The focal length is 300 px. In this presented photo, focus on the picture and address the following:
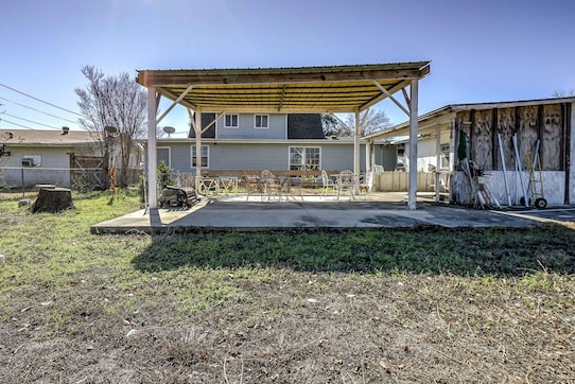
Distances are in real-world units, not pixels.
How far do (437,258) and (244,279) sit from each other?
8.29ft

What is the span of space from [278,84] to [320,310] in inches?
231

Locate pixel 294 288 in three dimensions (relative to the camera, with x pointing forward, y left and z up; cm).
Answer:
(305, -7, -96)

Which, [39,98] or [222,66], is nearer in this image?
[222,66]

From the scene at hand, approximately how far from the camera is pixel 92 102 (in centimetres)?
1621

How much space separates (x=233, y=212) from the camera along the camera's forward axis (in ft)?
21.9

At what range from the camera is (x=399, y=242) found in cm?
465

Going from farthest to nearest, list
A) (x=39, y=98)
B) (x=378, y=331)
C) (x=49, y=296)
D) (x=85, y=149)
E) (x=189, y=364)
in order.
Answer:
(x=39, y=98), (x=85, y=149), (x=49, y=296), (x=378, y=331), (x=189, y=364)

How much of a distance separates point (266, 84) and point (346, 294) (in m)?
5.52

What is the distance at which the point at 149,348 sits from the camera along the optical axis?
2.01 m

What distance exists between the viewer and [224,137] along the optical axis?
17450mm

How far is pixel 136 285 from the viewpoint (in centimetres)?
304

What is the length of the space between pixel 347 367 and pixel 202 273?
80.1 inches

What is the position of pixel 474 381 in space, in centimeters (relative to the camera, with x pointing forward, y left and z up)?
(173, -103, -104)

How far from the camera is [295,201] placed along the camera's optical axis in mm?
9061

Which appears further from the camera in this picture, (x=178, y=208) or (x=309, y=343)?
(x=178, y=208)

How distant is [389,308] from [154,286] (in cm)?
225

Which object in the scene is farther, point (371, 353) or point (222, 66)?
point (222, 66)

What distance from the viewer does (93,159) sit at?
52.7 ft

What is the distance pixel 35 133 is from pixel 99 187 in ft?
33.8

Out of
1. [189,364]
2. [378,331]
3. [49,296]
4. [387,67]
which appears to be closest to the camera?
[189,364]

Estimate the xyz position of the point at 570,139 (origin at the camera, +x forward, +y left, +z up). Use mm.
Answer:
(8458, -7810, 1466)

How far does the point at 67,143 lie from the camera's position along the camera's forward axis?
16695 millimetres
